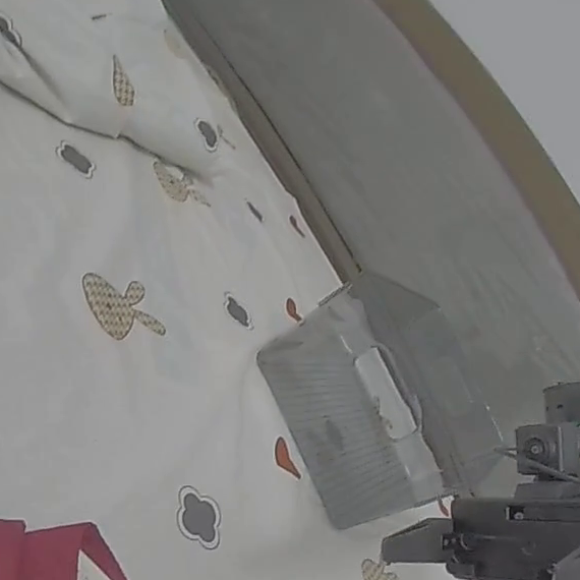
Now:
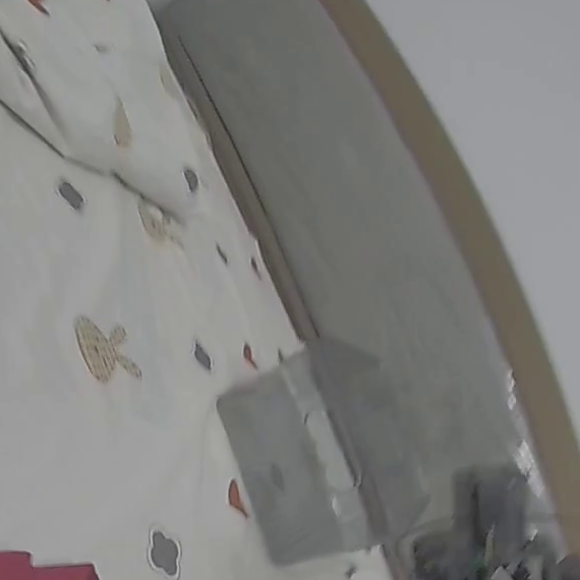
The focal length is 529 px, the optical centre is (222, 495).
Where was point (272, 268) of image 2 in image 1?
[315, 225]
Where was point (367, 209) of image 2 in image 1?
[407, 149]
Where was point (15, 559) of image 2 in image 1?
[5, 526]
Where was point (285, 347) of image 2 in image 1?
[328, 291]
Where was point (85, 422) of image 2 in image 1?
[99, 381]
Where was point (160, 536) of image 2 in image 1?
[193, 499]
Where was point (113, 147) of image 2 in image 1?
[115, 105]
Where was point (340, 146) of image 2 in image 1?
[369, 89]
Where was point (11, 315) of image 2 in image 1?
[9, 276]
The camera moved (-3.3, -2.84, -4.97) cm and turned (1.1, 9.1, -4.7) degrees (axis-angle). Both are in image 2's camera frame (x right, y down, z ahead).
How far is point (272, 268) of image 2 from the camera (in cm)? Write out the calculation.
In image 1: (315, 225)
Lens distortion: too large to triangulate
Depth ≈ 99.0 cm
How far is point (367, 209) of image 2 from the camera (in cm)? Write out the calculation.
In image 1: (407, 149)
Lens distortion: too large to triangulate
Depth ≈ 90.1 cm
